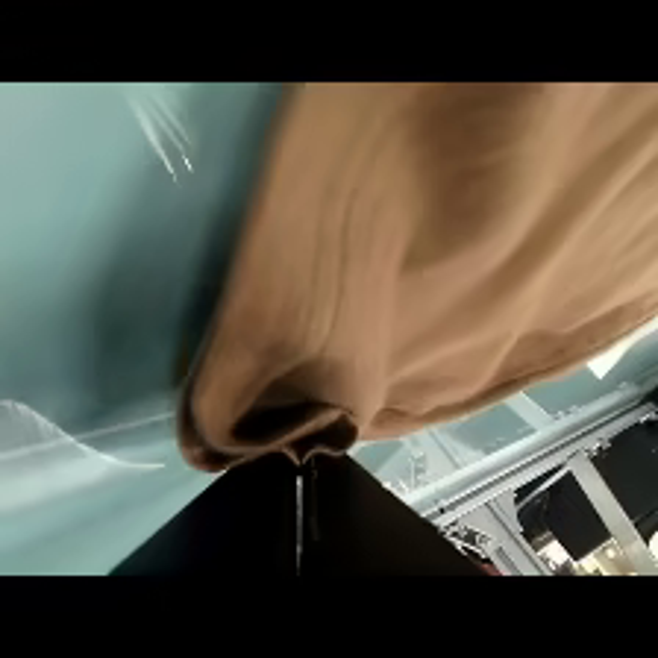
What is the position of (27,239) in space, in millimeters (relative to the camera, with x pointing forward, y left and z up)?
(86, 34, 12)

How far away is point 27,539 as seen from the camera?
0.497 ft

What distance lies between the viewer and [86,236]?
0.297 ft

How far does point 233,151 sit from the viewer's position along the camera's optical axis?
93 mm

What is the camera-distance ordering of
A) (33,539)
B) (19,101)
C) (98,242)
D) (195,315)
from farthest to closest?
(33,539)
(195,315)
(98,242)
(19,101)

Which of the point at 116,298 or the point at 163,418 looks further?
the point at 163,418

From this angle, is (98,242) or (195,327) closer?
(98,242)

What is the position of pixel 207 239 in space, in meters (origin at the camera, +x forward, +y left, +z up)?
(0.105, 0.015, 0.015)

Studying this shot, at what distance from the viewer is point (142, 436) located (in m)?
0.142

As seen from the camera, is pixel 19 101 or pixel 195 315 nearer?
pixel 19 101

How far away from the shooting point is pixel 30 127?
0.074 metres

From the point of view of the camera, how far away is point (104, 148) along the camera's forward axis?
3.20 inches

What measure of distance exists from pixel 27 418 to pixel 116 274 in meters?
0.033

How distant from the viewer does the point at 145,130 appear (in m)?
0.083

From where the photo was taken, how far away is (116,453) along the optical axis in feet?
0.464

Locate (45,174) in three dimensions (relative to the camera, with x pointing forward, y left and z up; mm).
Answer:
(80, 30, 19)

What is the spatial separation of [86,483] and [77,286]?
0.204 feet

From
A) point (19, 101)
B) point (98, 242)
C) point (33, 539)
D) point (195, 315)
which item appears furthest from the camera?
point (33, 539)

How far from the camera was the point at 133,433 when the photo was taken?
0.457 ft

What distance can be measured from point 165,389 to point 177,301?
2.6 cm

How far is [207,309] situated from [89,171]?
0.132 ft
